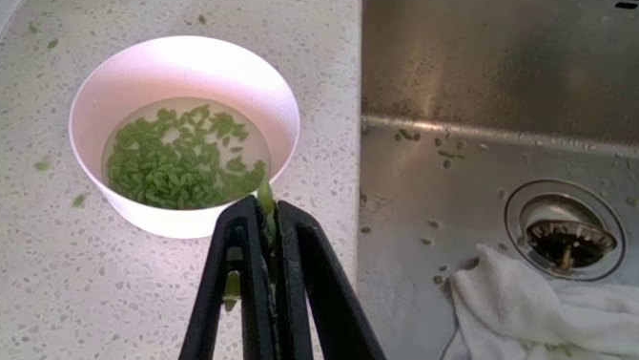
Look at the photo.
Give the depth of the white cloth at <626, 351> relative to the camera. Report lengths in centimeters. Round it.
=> ~58 cm.
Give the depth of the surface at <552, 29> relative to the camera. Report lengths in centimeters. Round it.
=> ~60 cm.
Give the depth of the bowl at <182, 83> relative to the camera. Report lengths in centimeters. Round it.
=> ~36 cm.
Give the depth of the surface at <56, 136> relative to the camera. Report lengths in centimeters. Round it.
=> ~35 cm.
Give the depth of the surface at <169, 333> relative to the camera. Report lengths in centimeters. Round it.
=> ~30 cm.
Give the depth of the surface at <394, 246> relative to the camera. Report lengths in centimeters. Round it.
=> ~60 cm.
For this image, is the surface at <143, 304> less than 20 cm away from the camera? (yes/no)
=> No.
